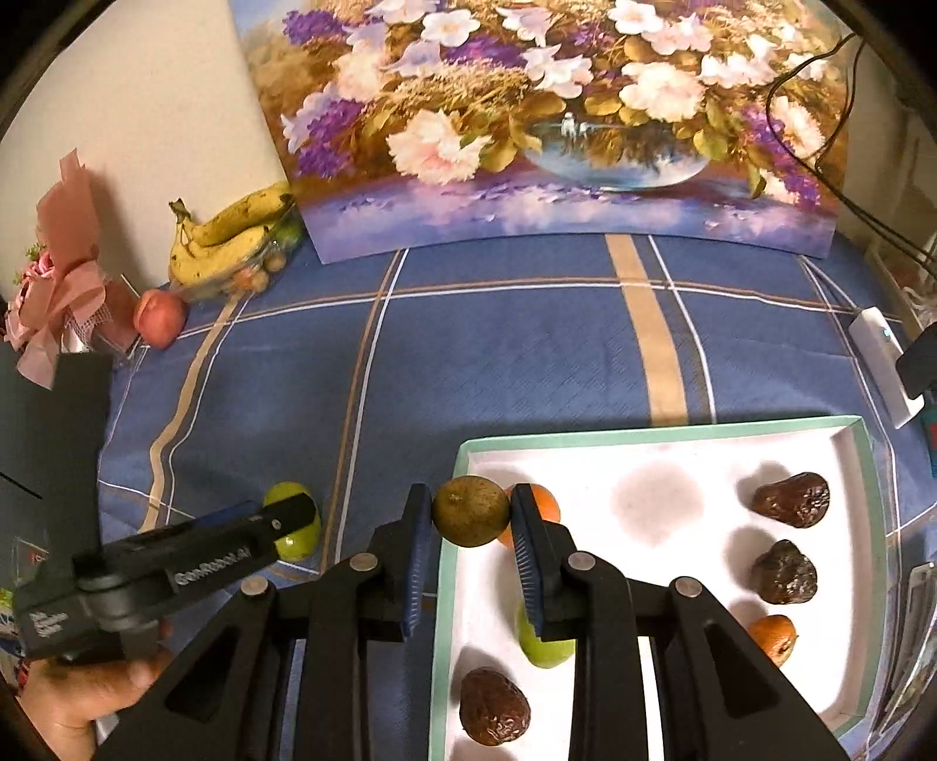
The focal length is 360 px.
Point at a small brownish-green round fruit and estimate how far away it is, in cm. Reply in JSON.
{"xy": [469, 506], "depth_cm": 11.1}
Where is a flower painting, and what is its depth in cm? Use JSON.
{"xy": [421, 122], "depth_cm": 22.8}
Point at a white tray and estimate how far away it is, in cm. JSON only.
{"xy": [655, 500], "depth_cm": 17.7}
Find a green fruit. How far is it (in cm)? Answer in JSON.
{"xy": [541, 654], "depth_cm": 13.1}
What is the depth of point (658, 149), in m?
0.21
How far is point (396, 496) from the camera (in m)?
0.21
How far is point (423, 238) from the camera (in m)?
0.32
